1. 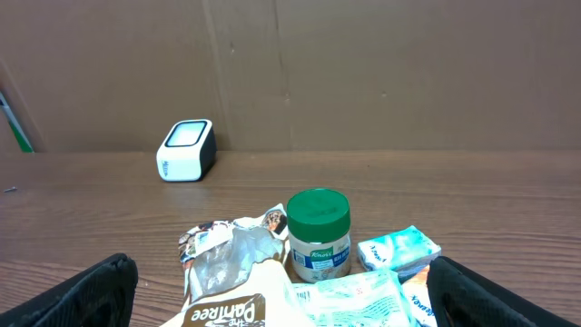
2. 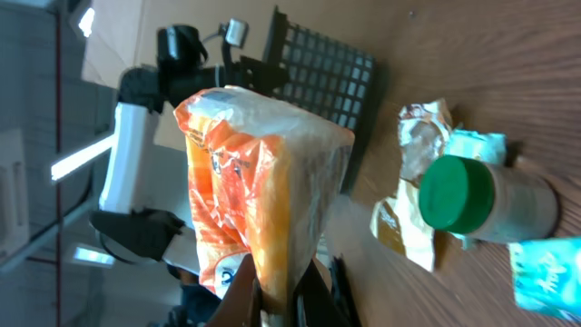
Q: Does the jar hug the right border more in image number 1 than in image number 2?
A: no
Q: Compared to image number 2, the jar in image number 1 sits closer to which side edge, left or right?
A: left
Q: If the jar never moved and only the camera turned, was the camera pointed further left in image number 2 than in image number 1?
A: yes
